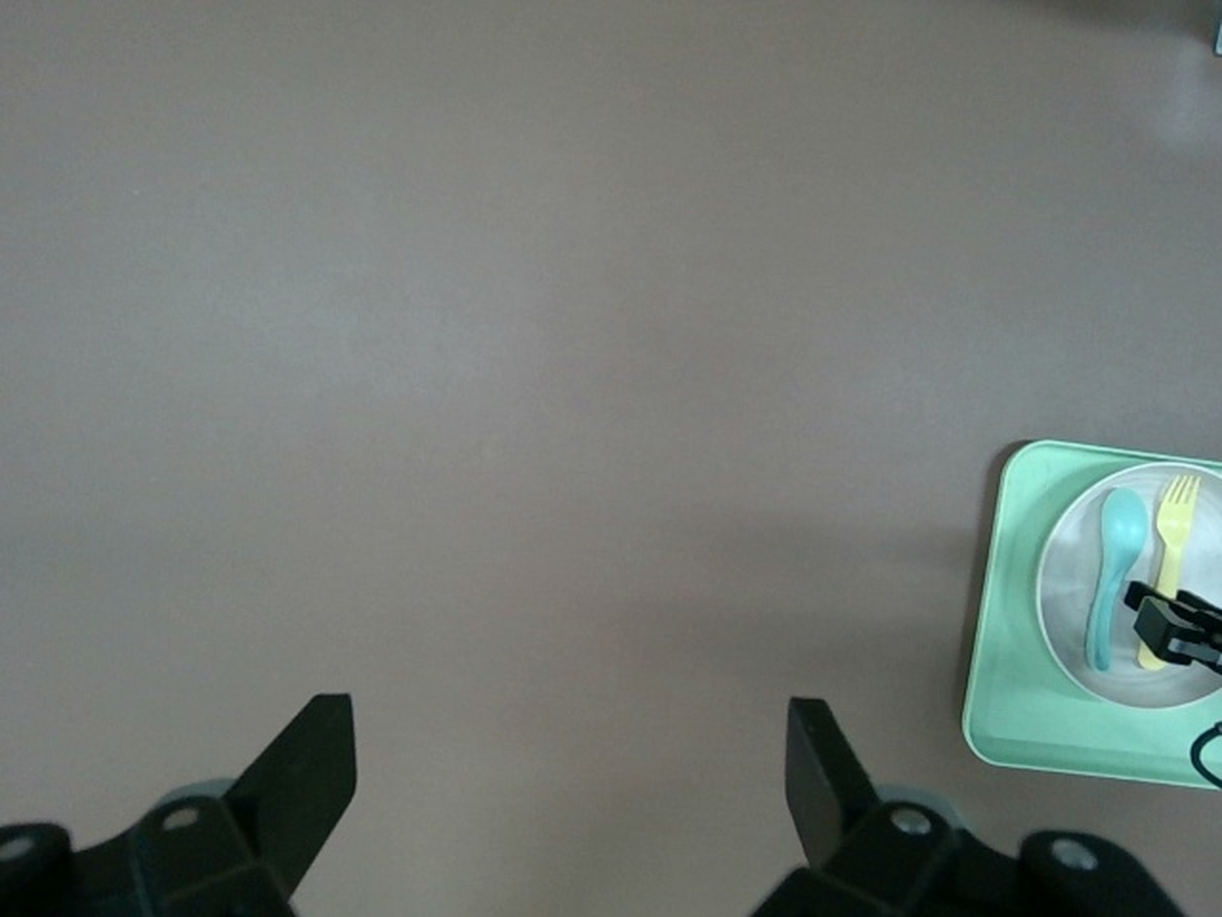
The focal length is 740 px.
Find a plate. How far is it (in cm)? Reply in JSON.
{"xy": [1072, 554], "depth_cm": 58.4}
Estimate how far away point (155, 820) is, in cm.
10.5
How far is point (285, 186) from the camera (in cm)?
56.0
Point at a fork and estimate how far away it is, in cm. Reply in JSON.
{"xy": [1173, 520], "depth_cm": 57.6}
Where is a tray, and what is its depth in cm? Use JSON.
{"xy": [1028, 717], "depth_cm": 59.5}
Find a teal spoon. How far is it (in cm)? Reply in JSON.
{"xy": [1127, 520], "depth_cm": 57.4}
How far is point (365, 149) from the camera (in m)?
0.560
